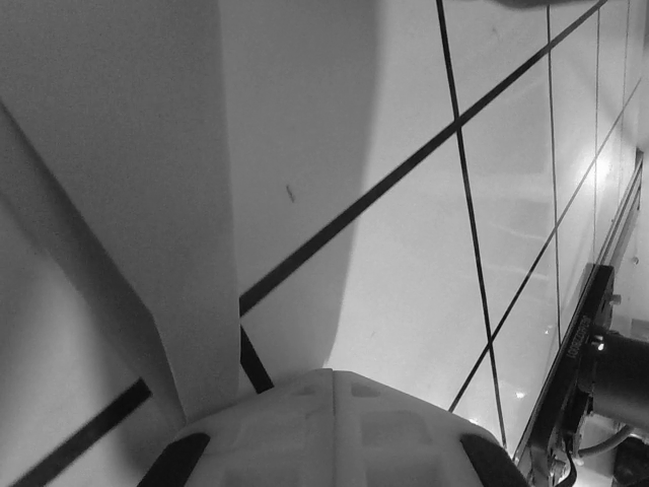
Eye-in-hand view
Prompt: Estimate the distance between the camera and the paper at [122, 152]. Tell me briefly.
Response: That's 58 mm.

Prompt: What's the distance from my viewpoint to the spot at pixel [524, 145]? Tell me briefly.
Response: Somewhere near 180 mm.

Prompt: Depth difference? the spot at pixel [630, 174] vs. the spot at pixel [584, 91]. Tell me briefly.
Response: By about 183 mm.

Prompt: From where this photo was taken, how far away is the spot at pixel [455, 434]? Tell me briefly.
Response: 64 mm or so.

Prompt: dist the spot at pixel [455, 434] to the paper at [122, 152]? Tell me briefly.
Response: 67 mm or so.

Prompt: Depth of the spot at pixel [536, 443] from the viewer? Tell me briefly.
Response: I'd estimate 249 mm.

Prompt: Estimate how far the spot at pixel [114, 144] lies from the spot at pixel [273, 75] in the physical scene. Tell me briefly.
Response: The distance is about 33 mm.

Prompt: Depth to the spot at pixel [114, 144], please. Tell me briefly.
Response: The spot at pixel [114, 144] sits about 57 mm away.

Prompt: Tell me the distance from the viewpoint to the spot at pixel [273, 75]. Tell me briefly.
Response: It's roughly 77 mm from the lens.

